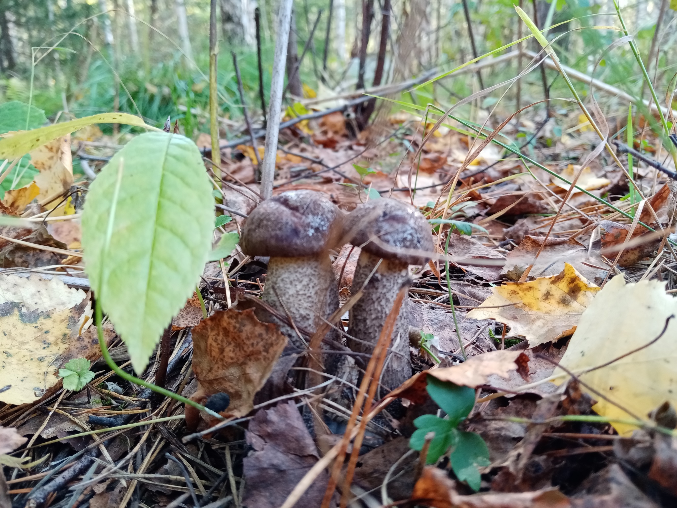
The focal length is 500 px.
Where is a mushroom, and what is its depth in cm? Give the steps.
Position in the image: (385, 282)
Opposite edges: (382, 384), (388, 200)
Size in pixels = √((388 - 382)² + (384 - 200)²) = 184 px
Physical size ≈ 7.3 cm
Distance from the camera = focal length × physical size / size in pixels = 500 × 7.3 / 184 = 19.8 cm
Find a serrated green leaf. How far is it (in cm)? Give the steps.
Position in the image: (149, 237)
Opposite edges: (135, 369), (163, 133)
Size in pixels = √((163 - 135)² + (369 - 133)²) = 238 px
Physical size ≈ 7.1 cm
Distance from the camera = focal length × physical size / size in pixels = 500 × 7.1 / 238 = 14.9 cm
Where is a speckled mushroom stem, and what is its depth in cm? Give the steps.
Position in the image: (378, 314)
Opposite edges: (372, 254), (391, 388)
Size in pixels = √((391 - 372)² + (388 - 254)²) = 135 px
Physical size ≈ 5.5 cm
Distance from the camera = focal length × physical size / size in pixels = 500 × 5.5 / 135 = 20.4 cm
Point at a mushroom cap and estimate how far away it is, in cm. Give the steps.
Position in the image: (291, 226)
Opposite edges: (241, 236), (341, 215)
Size in pixels = √((341 - 241)² + (236 - 215)²) = 102 px
Physical size ≈ 3.9 cm
Distance from the camera = focal length × physical size / size in pixels = 500 × 3.9 / 102 = 19.1 cm
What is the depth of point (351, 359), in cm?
20.0
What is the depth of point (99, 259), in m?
0.14
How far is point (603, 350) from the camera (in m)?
0.17
